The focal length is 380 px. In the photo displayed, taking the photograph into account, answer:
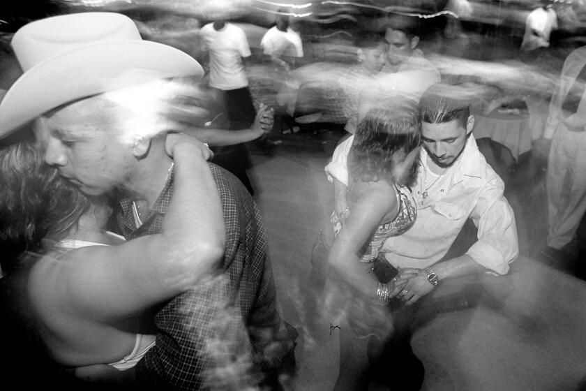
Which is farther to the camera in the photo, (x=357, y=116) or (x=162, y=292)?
(x=357, y=116)

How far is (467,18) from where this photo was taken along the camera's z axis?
5.55m

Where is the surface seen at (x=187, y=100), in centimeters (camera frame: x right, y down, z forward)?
(-59, -53, 210)

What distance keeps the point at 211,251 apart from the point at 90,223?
550mm

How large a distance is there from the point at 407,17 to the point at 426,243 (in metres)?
2.38

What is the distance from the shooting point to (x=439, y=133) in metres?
1.76

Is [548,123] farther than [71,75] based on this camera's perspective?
Yes

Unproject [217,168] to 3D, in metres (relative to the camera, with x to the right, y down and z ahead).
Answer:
(-0.26, -0.09, 1.27)

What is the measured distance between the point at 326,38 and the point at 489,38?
239 cm

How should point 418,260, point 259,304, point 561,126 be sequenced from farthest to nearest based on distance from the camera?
point 561,126
point 418,260
point 259,304

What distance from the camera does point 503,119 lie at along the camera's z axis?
3236 mm

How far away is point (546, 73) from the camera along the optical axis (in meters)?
3.87

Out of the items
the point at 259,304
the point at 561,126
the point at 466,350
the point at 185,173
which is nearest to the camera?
the point at 185,173

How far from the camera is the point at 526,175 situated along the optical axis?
11.2ft

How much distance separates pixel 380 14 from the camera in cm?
514

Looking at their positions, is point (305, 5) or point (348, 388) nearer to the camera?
point (348, 388)

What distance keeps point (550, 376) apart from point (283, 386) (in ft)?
5.09

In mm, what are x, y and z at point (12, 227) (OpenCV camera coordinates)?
(-854, 99, 1147)

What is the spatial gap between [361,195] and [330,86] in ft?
12.6

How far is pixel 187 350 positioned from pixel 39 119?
762 mm

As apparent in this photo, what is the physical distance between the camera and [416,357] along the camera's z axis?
7.52 ft

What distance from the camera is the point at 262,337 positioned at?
141cm

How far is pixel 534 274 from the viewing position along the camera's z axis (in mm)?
2916
